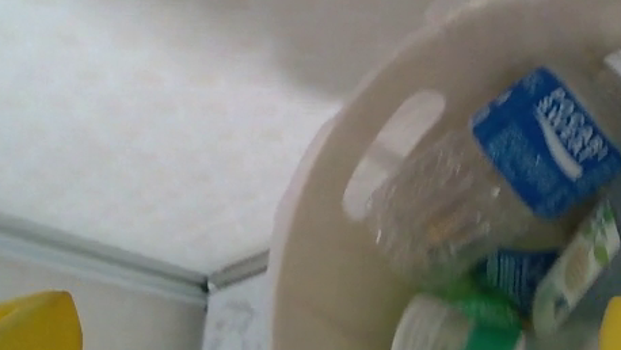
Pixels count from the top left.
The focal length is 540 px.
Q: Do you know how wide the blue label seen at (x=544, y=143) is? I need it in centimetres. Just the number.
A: 6.0
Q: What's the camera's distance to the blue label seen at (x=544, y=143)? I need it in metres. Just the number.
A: 0.235
